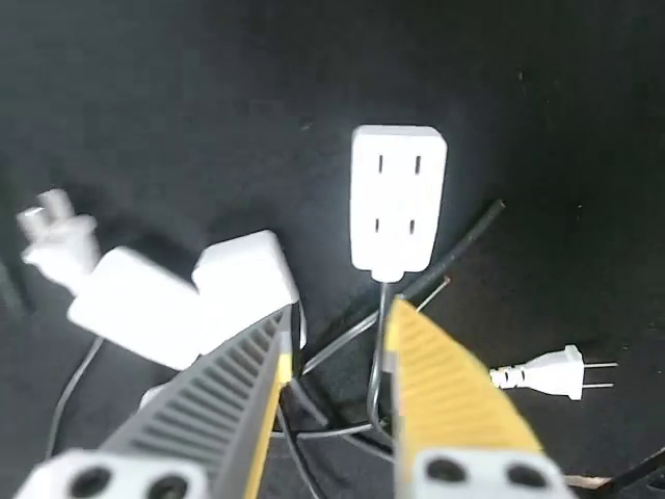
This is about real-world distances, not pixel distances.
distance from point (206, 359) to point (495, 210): 128 mm.
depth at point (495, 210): 183 mm.
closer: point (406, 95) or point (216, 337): Point (406, 95).
